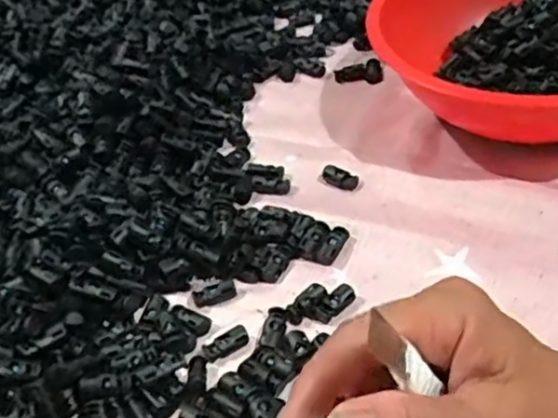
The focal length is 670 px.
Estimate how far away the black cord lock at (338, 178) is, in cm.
49.9
